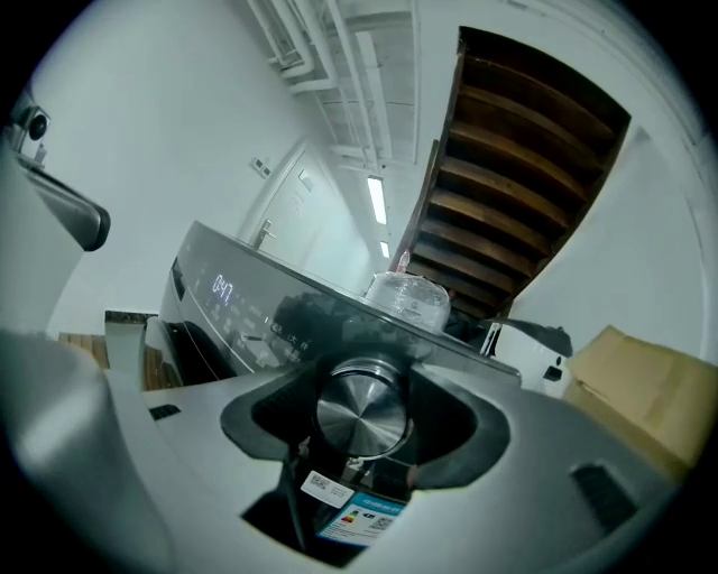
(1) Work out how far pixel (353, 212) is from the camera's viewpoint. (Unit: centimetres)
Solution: ~296 cm
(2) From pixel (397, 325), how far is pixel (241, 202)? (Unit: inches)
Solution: ~64 in
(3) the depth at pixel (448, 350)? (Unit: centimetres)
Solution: ~10 cm
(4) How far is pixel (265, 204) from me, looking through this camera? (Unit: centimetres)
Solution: ~138 cm
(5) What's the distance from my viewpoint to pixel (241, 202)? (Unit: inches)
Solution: ~46 in
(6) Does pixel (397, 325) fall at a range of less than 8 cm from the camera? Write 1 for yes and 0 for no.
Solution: 0
